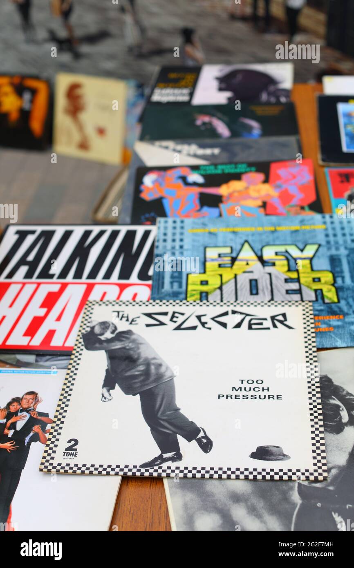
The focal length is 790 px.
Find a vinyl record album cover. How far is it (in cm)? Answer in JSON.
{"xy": [199, 390], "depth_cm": 96.4}
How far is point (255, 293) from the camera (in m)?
1.09
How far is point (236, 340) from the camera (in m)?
1.01
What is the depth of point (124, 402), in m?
0.96
